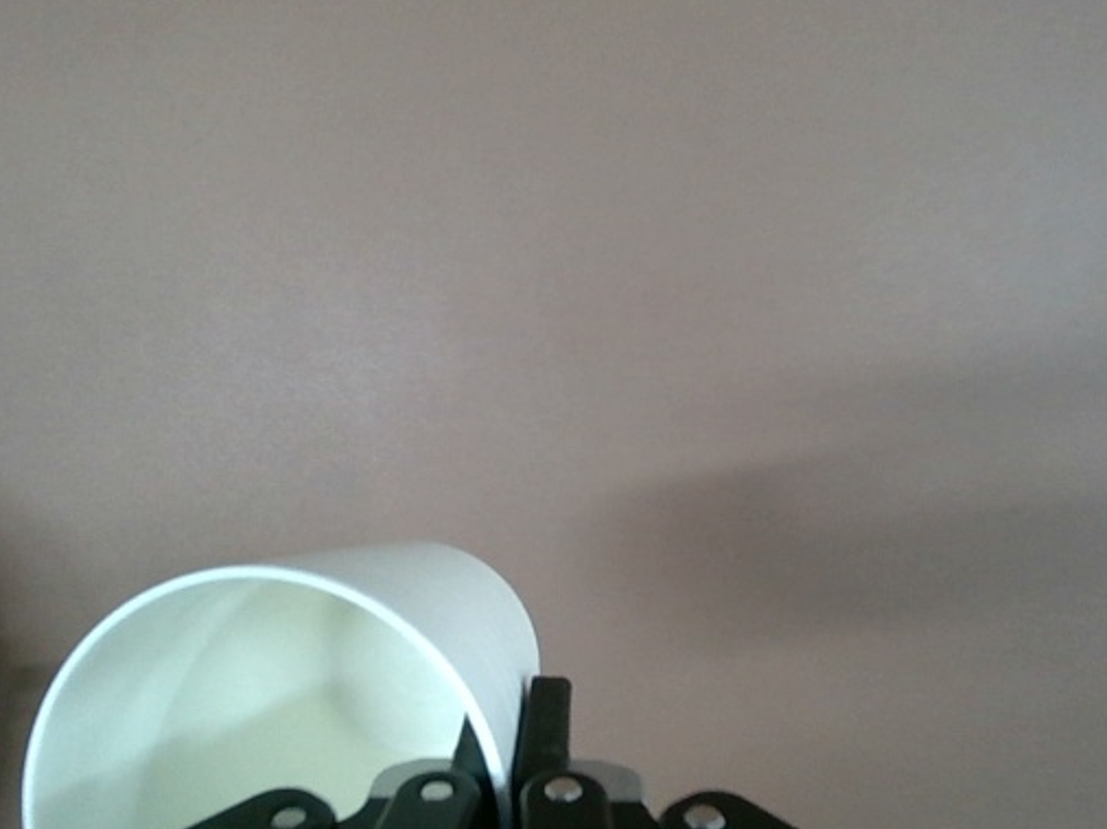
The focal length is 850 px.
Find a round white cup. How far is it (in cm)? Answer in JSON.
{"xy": [311, 672], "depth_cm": 19.7}
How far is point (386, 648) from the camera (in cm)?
20.5
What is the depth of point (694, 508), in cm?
37.9
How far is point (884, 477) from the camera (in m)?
0.372
